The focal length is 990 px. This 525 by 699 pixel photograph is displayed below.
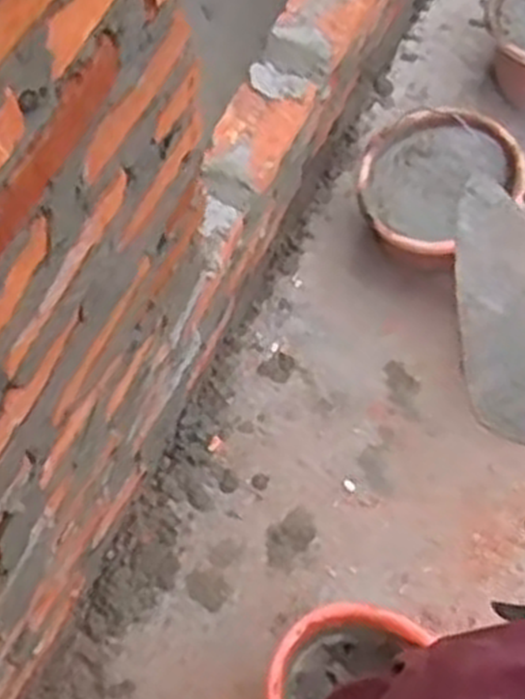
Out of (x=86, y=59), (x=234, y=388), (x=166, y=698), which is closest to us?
(x=86, y=59)

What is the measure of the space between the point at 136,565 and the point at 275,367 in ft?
1.187

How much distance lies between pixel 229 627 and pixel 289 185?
0.641 metres

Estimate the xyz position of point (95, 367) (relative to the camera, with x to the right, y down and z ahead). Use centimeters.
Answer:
(-16.6, 1.8, 97.4)

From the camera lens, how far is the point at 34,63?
2.008ft

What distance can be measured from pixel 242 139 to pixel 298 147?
0.127m

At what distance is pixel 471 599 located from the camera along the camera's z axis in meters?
1.390

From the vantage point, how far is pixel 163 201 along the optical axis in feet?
3.145

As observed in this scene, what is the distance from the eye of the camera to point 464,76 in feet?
5.680

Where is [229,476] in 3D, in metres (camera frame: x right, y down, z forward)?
(-0.050, 0.183, 1.440)

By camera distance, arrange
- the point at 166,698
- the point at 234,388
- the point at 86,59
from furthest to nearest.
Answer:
the point at 234,388
the point at 166,698
the point at 86,59

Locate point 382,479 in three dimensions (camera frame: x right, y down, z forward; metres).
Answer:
(0.173, 0.187, 1.462)

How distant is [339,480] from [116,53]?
873mm

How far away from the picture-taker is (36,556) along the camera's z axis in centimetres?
104.7

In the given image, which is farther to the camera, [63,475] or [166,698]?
[166,698]

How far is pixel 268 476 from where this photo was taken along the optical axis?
1.450 m

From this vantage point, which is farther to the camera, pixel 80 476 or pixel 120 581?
pixel 120 581

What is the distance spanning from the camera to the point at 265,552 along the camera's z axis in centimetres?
139.3

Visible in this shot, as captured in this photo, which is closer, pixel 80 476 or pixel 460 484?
pixel 80 476

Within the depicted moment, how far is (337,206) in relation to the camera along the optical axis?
1.628 m

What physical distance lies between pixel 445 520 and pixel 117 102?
34.97 inches

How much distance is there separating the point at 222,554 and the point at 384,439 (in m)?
0.296

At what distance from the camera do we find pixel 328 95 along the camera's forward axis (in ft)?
4.782
